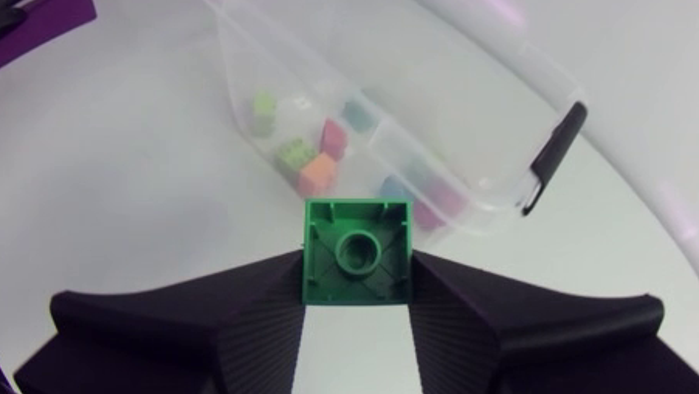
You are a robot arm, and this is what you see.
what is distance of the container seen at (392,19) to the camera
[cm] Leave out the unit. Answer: 31.7
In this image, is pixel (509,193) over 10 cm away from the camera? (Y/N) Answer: Y.
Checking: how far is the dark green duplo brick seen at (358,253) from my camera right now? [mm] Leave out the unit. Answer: 104
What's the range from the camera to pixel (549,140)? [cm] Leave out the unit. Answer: 16.8
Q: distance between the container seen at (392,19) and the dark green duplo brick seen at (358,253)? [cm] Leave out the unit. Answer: 29.0
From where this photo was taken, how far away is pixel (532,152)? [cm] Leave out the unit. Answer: 16.9
